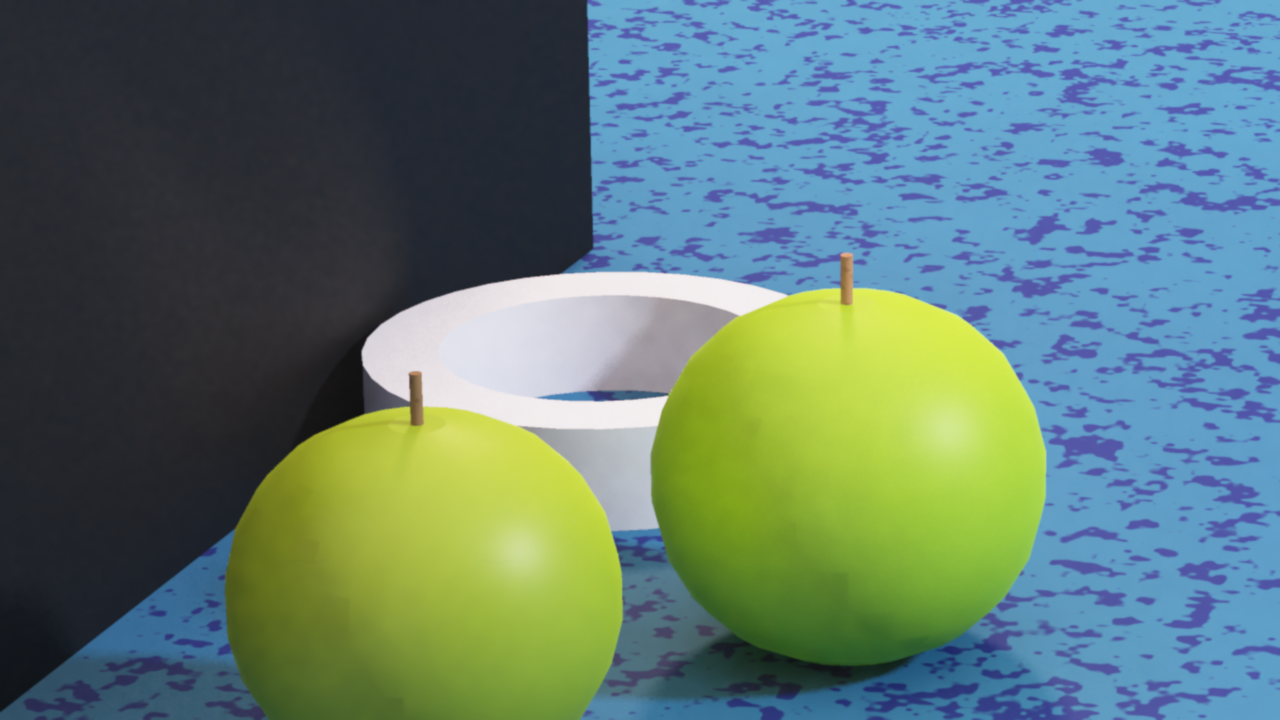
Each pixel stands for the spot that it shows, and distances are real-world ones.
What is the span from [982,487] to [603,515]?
78 millimetres

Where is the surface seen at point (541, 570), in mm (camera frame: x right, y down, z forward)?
(-18, 39, 833)

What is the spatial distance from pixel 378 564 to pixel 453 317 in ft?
0.774

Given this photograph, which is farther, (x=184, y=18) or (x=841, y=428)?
(x=184, y=18)

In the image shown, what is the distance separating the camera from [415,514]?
829 mm

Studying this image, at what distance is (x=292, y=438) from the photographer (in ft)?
3.347

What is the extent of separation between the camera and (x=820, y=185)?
1236mm

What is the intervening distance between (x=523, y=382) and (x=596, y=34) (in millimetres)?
338

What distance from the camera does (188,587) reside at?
96.4 cm

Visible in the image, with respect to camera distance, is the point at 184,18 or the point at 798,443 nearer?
the point at 798,443

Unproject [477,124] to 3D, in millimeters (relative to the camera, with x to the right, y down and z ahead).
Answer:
(-40, -58, 1103)

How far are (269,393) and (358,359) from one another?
0.157ft

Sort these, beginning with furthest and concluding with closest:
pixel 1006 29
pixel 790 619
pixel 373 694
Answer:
pixel 1006 29 → pixel 790 619 → pixel 373 694

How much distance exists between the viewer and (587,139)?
1.174 m

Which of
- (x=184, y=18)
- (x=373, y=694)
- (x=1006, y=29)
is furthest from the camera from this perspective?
(x=1006, y=29)

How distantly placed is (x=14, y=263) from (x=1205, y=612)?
25.7 cm

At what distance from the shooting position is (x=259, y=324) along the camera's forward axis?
99.8 centimetres

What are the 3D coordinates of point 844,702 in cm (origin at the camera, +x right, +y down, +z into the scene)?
(4.1, 6.8, 89.8)

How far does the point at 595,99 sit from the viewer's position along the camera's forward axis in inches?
52.08

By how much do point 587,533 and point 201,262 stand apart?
0.516 ft

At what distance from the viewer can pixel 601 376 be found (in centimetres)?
107.8

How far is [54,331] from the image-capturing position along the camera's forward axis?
2.979ft

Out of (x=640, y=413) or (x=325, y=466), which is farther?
(x=640, y=413)
